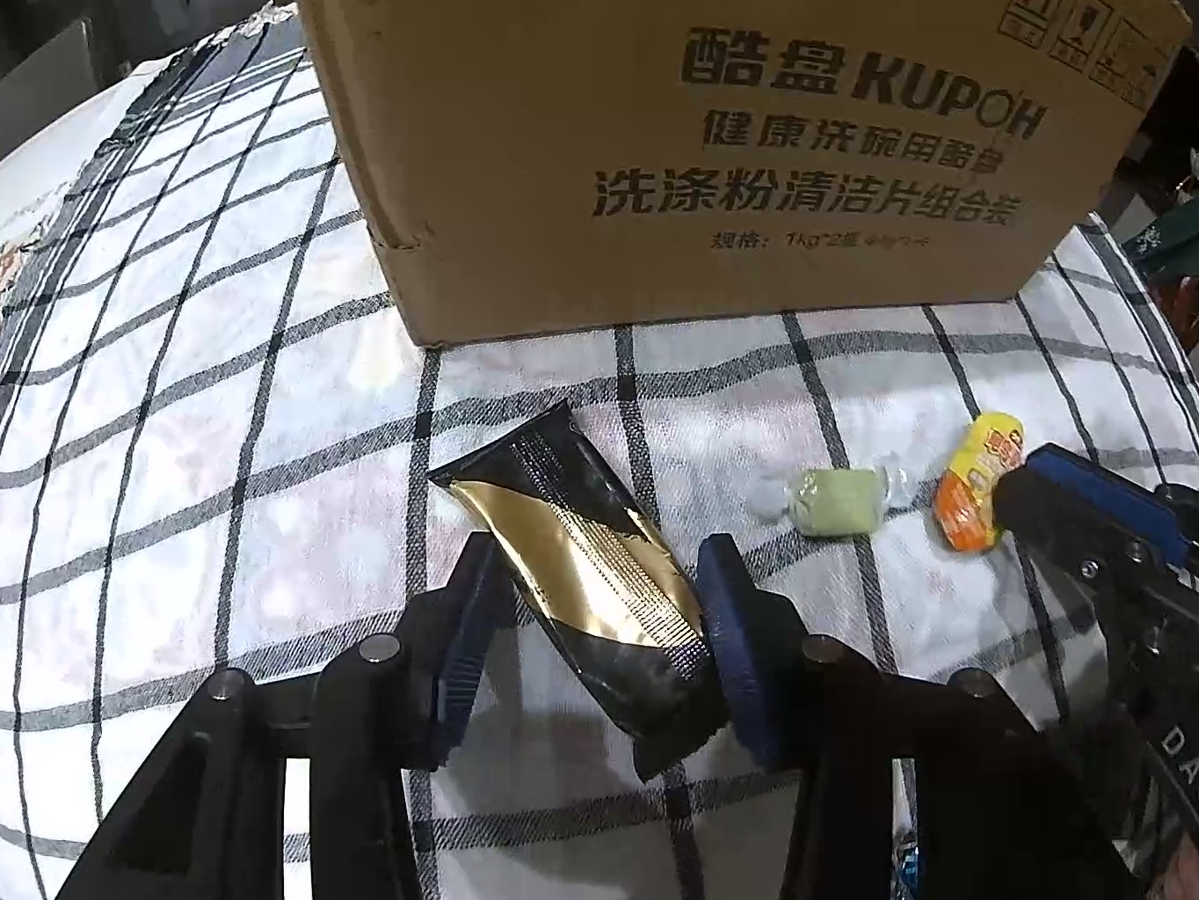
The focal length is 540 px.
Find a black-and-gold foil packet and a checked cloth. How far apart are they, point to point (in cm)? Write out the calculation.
Black-and-gold foil packet: pixel (598, 576), depth ~ 11.4 cm
Checked cloth: pixel (202, 426), depth ~ 14.2 cm
Difference in the image plane ~ 13.3 cm
Depth difference = 14.2 - 11.4 = 2.8 cm
Total distance = sqrt(difference in the image plane**2 + depth difference**2) = sqrt(13.3**2 + 2.8**2) = 13.6 cm
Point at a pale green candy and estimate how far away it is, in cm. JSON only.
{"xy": [832, 501], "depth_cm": 12.7}
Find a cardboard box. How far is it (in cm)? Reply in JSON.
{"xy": [632, 64], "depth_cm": 8.3}
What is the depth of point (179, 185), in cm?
21.0
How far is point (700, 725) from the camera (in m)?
0.10
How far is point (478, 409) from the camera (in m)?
0.15
